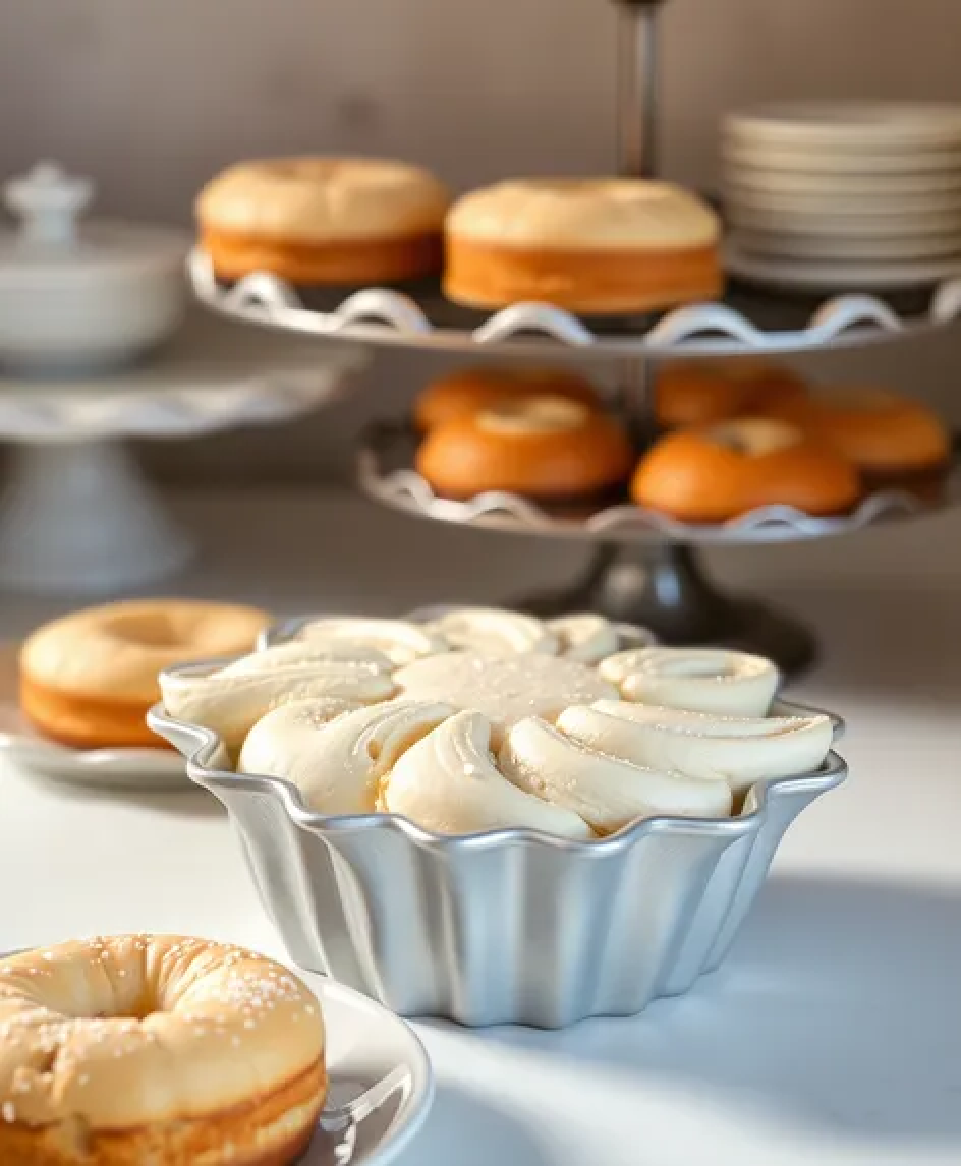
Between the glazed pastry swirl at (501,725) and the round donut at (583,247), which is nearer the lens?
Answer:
The glazed pastry swirl
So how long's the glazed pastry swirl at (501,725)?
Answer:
0.23 m
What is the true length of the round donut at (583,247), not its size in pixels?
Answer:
0.11 m
